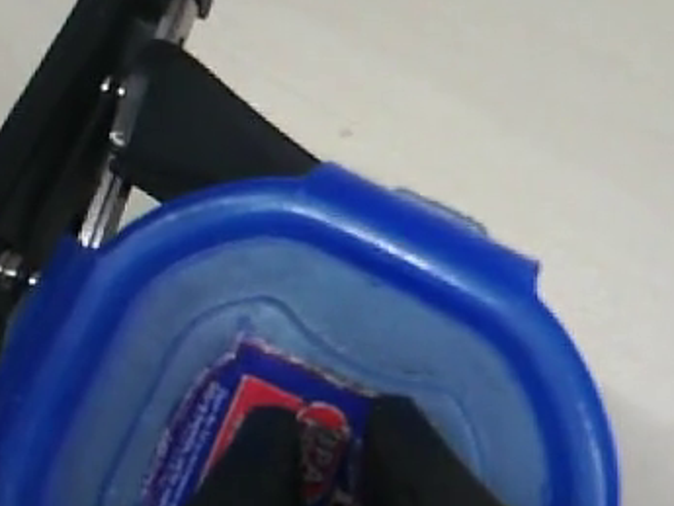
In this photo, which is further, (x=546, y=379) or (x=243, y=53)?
(x=243, y=53)

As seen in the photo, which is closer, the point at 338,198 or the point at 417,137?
the point at 338,198

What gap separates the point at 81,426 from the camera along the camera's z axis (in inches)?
4.86

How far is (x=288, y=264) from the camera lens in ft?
0.41

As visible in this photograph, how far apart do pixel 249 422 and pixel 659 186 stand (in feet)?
0.74

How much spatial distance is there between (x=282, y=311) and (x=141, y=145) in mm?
61

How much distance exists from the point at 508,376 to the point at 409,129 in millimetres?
200

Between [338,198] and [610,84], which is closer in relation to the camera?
[338,198]

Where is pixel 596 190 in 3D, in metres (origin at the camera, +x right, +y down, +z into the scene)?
(0.080, -0.019, 0.304)

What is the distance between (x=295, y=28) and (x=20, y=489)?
0.760 feet

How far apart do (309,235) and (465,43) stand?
20.9 centimetres

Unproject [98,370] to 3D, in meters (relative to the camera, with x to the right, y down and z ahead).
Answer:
(-0.031, 0.015, 0.123)

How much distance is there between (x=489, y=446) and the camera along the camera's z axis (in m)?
0.12

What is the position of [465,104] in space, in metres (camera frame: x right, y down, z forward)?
(0.042, -0.048, 0.314)

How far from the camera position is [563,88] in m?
0.31

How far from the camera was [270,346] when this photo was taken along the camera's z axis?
122 mm

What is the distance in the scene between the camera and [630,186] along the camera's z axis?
30.2 centimetres

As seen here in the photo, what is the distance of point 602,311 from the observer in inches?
11.76

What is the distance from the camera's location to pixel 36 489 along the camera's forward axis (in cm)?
12.2

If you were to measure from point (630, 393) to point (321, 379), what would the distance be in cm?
19.6

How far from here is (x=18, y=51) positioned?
34.1 cm
